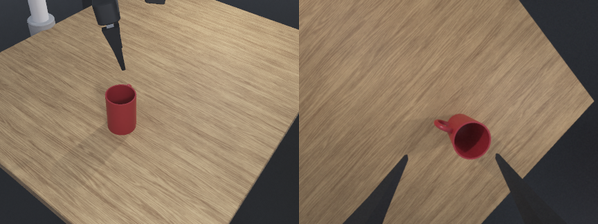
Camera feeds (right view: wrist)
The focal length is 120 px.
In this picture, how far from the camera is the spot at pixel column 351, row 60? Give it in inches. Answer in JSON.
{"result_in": 10.0}
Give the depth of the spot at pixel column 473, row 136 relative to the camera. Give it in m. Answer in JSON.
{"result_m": 0.280}
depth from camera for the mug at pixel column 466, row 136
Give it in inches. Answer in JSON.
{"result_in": 12.0}
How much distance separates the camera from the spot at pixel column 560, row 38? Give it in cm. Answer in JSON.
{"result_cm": 112.7}
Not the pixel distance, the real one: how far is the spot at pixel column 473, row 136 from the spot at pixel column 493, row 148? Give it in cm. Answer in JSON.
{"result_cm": 8.9}
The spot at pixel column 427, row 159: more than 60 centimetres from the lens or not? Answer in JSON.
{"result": false}
